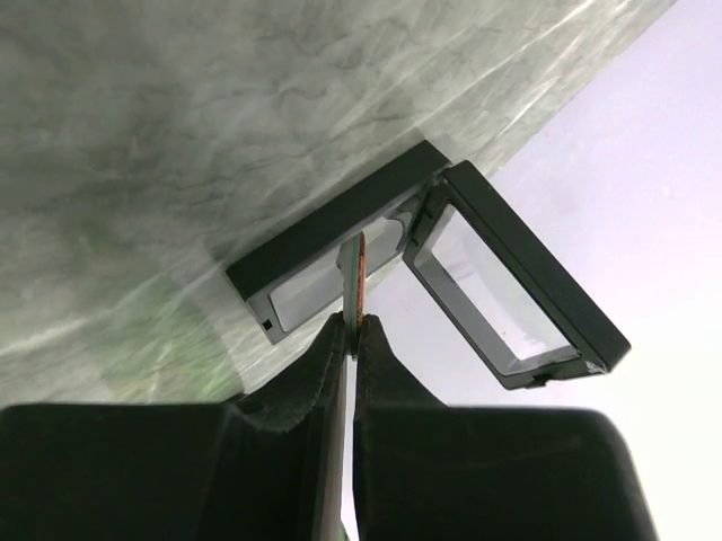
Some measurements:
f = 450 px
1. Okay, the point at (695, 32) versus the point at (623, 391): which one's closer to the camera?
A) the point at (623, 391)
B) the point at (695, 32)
B
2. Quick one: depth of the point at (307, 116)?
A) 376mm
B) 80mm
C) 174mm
B
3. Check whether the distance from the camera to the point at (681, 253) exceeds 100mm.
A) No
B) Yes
B
